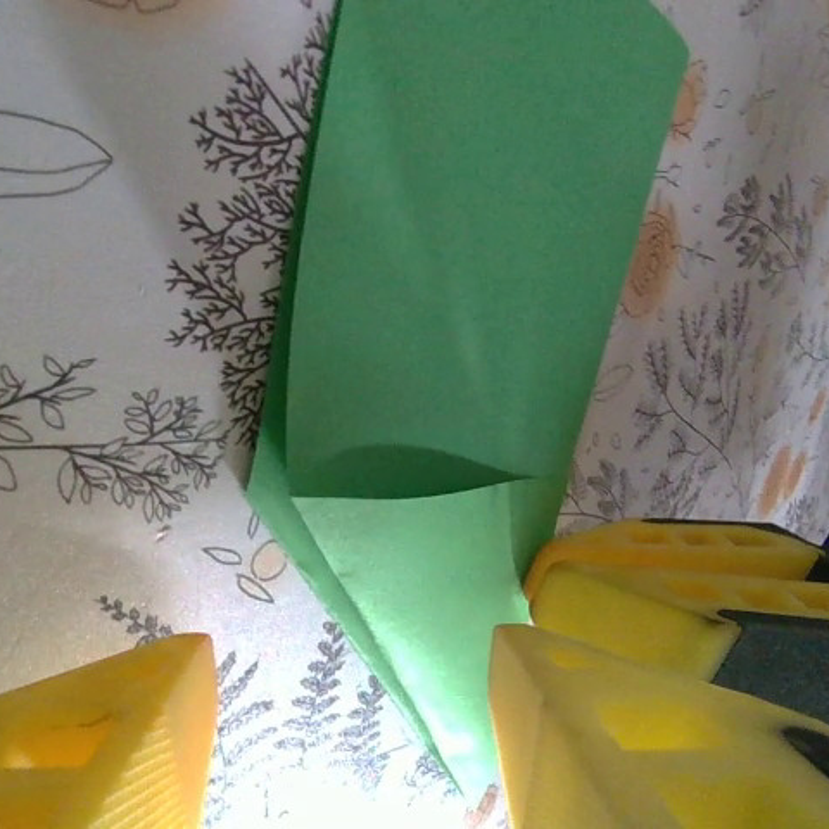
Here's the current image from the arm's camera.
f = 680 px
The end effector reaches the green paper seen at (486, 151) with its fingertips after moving 23 mm right, 62 mm up and 55 mm forward.
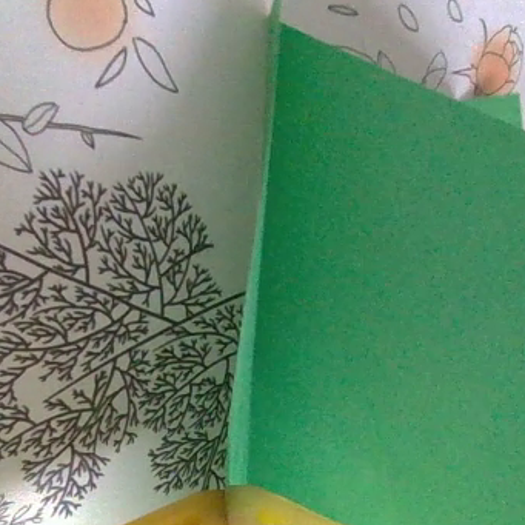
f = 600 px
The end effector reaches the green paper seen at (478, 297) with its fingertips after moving 35 mm right, 35 mm up and 7 mm forward.
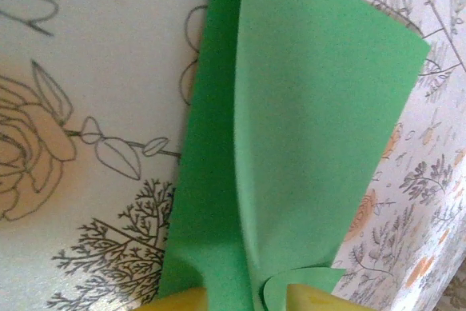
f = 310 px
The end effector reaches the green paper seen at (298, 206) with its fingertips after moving 18 mm right, 19 mm up and 24 mm forward.
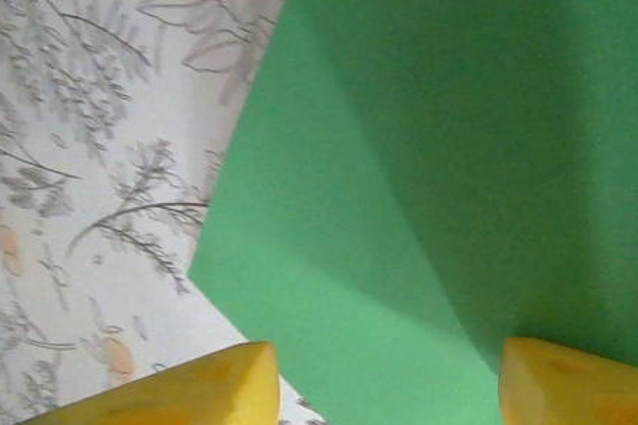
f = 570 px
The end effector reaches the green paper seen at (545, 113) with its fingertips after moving 22 mm right, 42 mm up and 6 mm forward.
